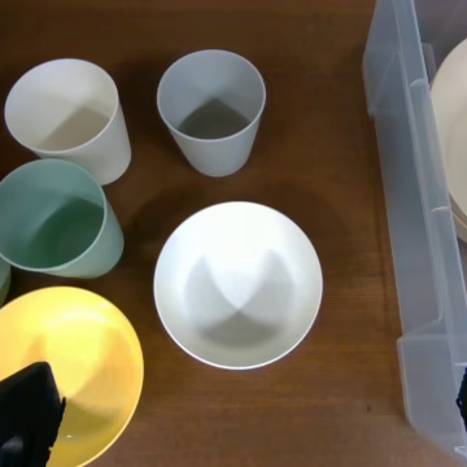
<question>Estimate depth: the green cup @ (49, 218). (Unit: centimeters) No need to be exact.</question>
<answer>33 centimeters.</answer>
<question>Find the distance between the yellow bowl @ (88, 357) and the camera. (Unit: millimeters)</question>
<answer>321 millimeters.</answer>
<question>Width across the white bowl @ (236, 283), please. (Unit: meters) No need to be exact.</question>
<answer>0.12 meters.</answer>
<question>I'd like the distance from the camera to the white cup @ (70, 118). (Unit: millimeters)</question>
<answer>346 millimeters.</answer>
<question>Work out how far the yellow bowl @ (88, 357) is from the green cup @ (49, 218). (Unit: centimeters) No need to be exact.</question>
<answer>11 centimeters.</answer>
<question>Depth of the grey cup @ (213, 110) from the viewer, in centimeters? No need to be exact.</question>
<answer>37 centimeters.</answer>
